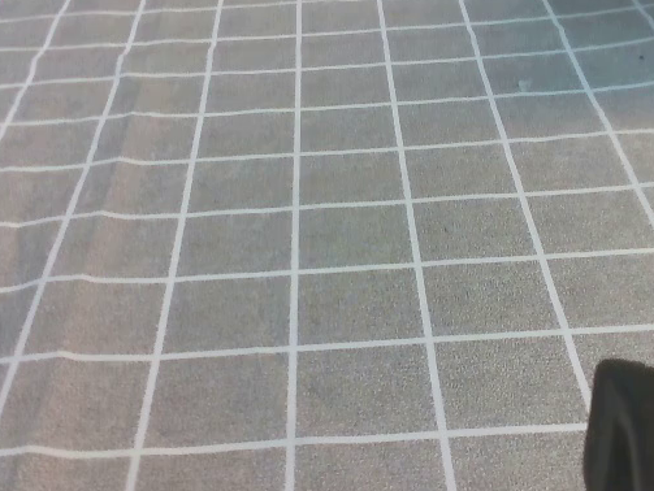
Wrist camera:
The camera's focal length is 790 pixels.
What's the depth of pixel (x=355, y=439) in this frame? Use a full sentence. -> Pixel (x=355, y=439) sits 9.9 inches from the camera.
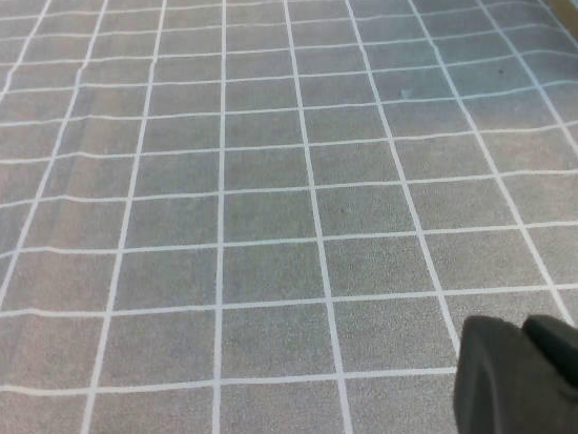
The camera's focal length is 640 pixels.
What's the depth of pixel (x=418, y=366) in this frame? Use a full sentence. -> Pixel (x=418, y=366) sits 10.0 inches from the camera.
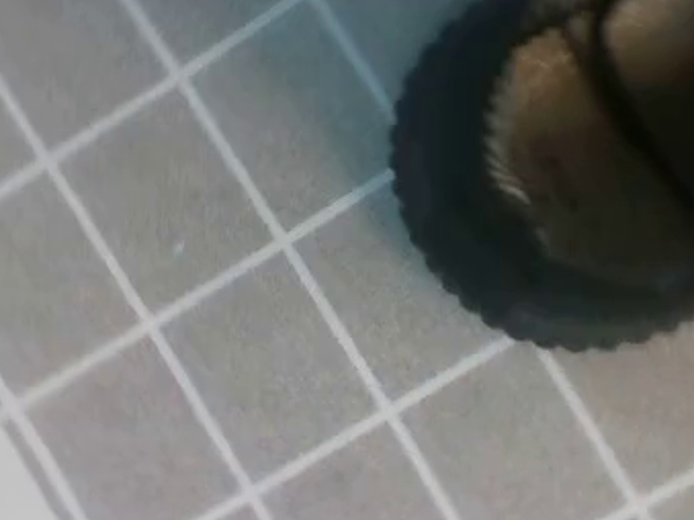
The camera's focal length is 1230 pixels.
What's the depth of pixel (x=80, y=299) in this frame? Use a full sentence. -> Pixel (x=80, y=299) sits 11.9 inches from the camera.
